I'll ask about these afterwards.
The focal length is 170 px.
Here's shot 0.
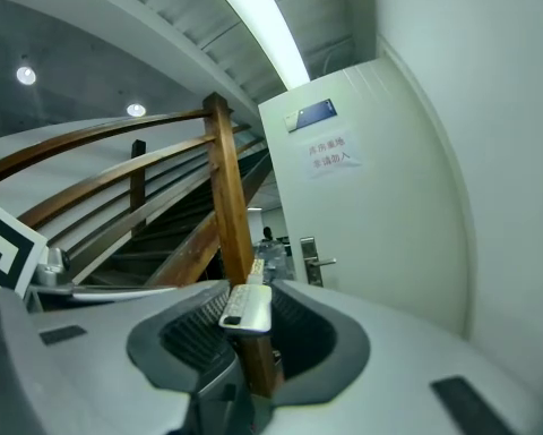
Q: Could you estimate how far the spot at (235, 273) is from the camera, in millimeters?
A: about 999mm
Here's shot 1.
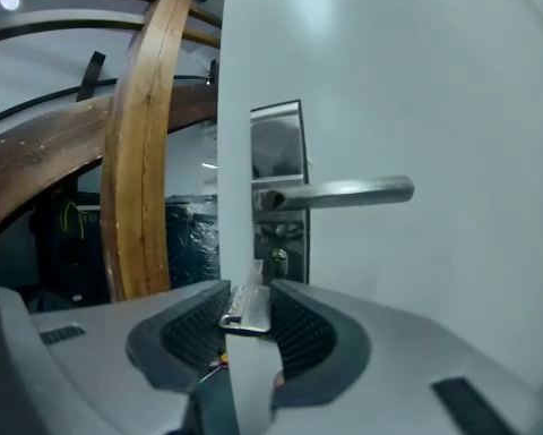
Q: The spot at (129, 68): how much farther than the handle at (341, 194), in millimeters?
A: about 170mm
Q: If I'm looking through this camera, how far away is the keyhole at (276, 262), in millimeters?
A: about 206mm
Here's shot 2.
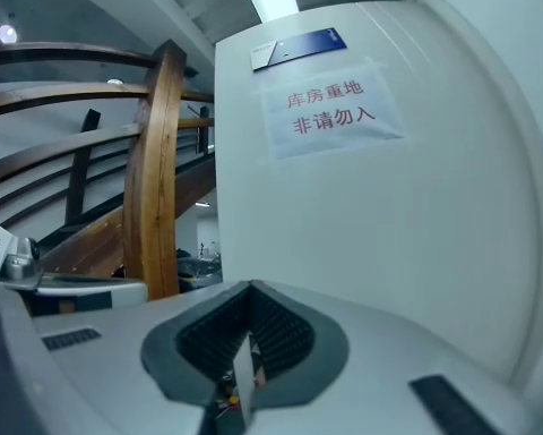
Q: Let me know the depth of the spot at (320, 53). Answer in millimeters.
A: about 335mm
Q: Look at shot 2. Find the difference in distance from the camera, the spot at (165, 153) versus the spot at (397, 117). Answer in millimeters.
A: about 277mm
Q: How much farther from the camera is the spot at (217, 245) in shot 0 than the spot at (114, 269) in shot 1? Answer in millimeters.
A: 680mm
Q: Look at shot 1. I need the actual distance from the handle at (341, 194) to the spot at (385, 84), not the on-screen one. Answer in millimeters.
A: about 165mm
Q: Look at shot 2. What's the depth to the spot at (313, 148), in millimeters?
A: about 342mm
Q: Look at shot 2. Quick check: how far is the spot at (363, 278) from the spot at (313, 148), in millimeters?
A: about 276mm
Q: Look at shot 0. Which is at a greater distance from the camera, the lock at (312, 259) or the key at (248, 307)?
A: the lock
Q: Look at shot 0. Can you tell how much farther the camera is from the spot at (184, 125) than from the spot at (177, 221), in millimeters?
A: about 1037mm
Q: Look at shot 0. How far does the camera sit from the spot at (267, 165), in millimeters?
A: about 2067mm
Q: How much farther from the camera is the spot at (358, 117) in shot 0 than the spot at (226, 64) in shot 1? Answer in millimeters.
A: 527mm
